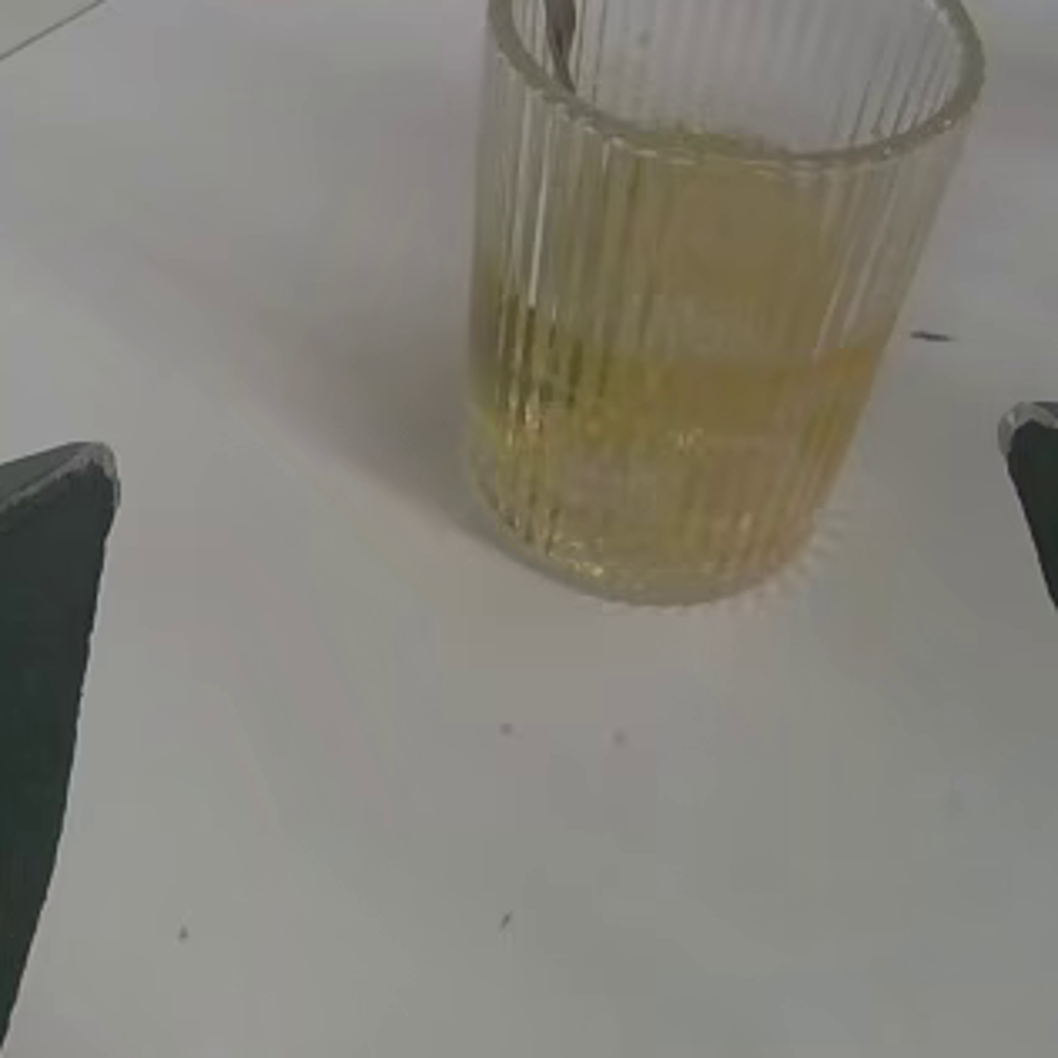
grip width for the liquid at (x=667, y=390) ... 6 centimetres
